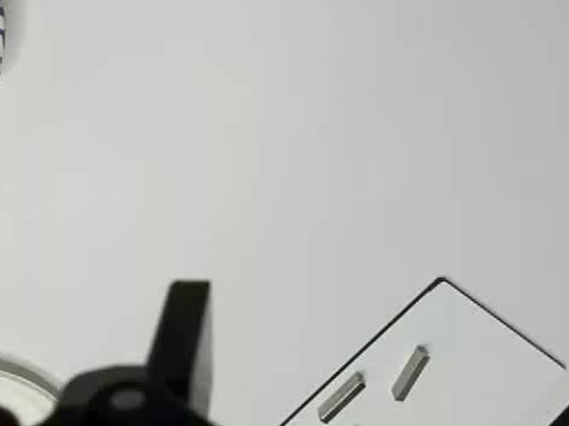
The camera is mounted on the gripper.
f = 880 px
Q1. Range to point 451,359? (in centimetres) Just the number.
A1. 86.9

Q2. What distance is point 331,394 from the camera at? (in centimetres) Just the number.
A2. 87.0

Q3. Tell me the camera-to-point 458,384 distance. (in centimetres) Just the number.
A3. 88.9

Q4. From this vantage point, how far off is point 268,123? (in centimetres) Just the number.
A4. 70.8

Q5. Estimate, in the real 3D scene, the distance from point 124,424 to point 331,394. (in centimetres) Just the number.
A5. 77.9

